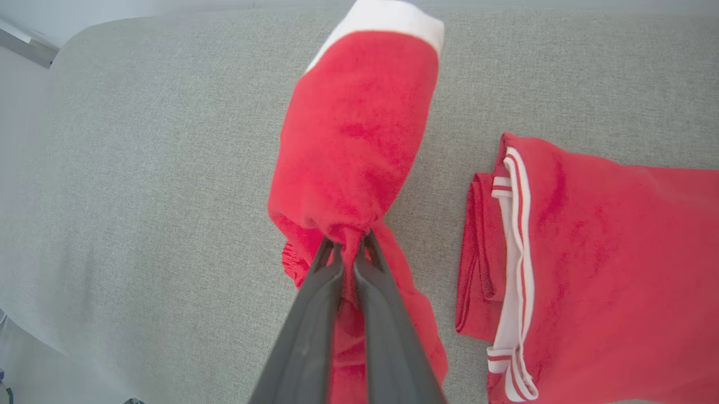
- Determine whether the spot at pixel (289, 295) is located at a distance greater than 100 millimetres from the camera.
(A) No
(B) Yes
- (B)
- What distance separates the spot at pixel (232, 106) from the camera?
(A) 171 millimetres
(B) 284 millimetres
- (B)
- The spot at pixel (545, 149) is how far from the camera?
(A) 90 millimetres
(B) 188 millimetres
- (B)
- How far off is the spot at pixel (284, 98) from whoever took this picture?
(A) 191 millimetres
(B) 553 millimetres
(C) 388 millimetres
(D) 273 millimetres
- (D)
